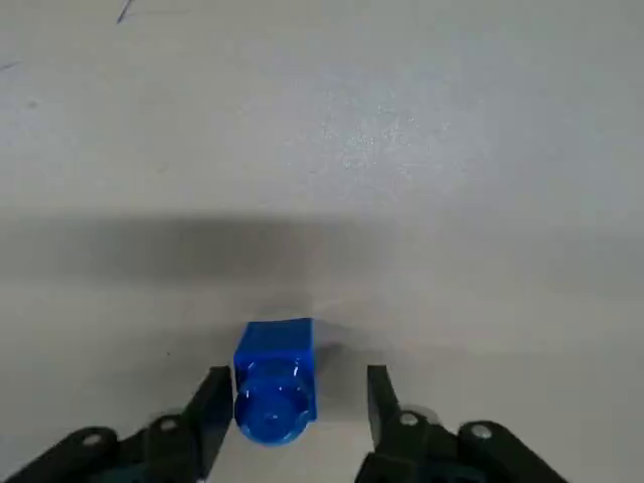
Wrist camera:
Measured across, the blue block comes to 29mm.
